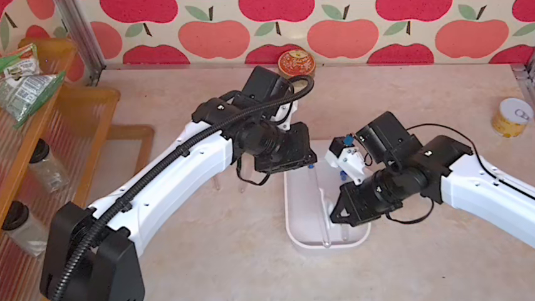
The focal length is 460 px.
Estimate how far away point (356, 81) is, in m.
1.204
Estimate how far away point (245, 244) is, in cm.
92.0
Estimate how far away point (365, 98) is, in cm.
116.4
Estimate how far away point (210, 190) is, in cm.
99.5
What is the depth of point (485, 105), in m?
1.152
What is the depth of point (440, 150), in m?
0.613
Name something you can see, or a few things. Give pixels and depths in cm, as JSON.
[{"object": "yellow white can", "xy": [512, 116], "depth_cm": 105.3}]
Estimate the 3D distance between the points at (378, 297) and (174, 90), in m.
0.694
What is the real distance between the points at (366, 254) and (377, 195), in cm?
25.2
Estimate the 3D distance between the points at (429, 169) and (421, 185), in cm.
2.6
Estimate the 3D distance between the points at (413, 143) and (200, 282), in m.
0.493
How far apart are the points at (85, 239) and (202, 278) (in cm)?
48.7
